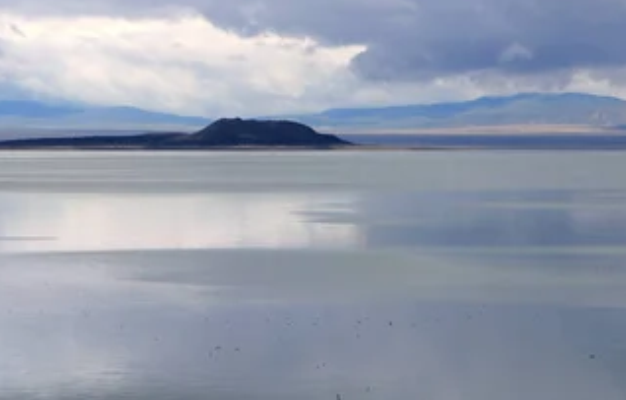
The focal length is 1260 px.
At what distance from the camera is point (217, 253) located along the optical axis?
68.0 meters

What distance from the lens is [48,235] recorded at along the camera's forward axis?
7882cm

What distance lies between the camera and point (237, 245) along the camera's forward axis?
72.4 m

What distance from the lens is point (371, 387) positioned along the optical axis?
106 ft

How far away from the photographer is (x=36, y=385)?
105 ft

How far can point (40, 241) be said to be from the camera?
74.4 m

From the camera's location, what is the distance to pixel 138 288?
52.0 meters

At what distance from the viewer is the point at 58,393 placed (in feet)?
102
